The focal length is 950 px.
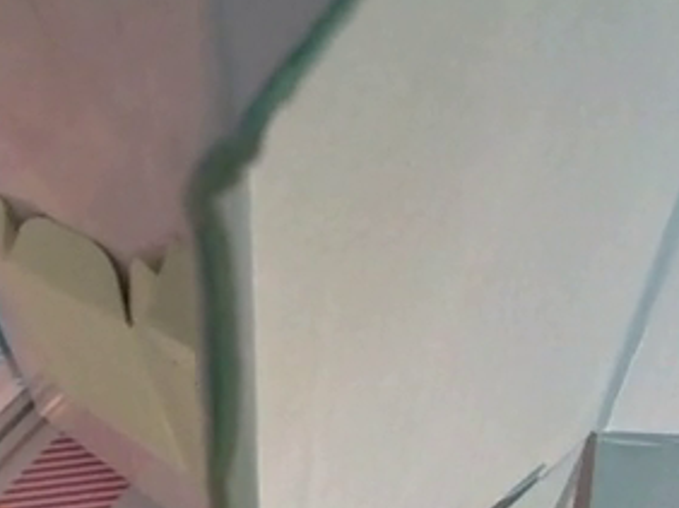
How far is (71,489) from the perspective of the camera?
827 millimetres

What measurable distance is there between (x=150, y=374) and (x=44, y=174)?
0.399 feet

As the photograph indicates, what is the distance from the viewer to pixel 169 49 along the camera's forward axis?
329mm

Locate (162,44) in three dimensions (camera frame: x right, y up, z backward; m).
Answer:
(-0.063, 0.074, -0.330)

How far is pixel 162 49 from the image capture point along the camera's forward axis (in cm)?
33.2

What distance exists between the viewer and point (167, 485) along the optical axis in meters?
0.71

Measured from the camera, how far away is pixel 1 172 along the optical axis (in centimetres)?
49.7

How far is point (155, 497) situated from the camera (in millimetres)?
751

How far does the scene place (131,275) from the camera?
467 mm

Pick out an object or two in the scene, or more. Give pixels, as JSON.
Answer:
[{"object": "paper box", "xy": [547, 155]}]

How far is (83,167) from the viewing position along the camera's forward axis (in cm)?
43.3

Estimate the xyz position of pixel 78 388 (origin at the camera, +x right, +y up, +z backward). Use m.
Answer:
(-0.171, -0.089, -0.606)
